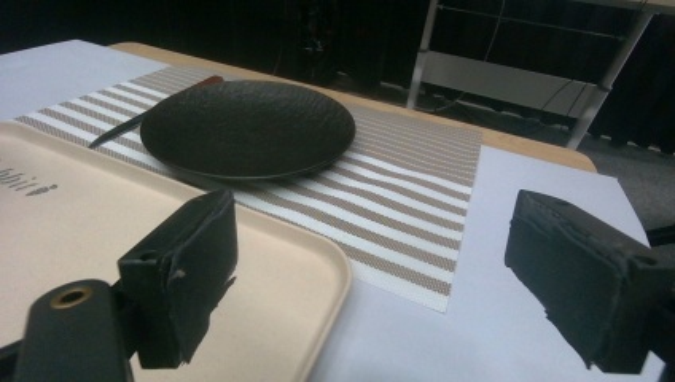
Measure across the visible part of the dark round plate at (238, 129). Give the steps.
Physical size ~ 20.1 cm
Edges: (140, 130), (354, 130)
Size in the image = 354 - 140 = 214 px
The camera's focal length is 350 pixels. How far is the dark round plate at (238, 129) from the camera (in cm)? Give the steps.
Depth = focal length * physical size / size in the image = 350 * 20.1 / 214 = 32.9 cm
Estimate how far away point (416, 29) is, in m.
1.83
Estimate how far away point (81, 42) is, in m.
0.56
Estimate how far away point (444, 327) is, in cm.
21.0
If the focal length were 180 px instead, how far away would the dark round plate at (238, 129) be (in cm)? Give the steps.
Depth = focal length * physical size / size in the image = 180 * 20.1 / 214 = 16.9 cm
